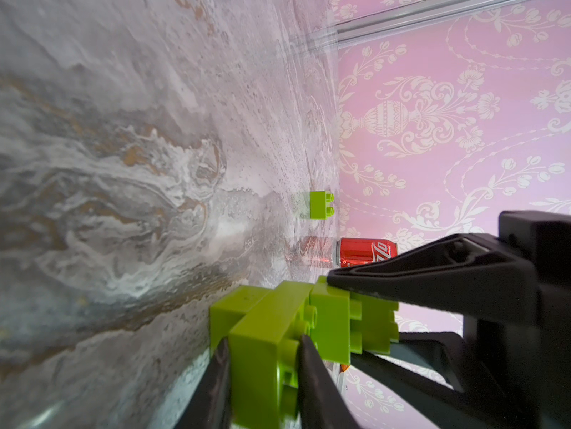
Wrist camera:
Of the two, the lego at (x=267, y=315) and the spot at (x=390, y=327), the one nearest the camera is the lego at (x=267, y=315).
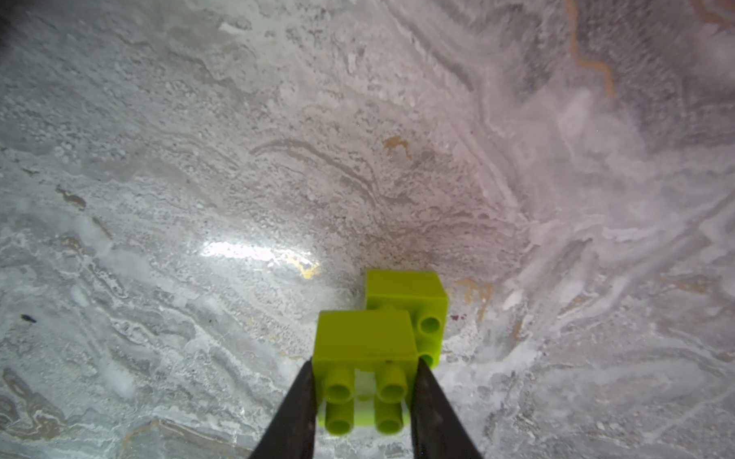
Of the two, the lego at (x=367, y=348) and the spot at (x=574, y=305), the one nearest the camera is the lego at (x=367, y=348).
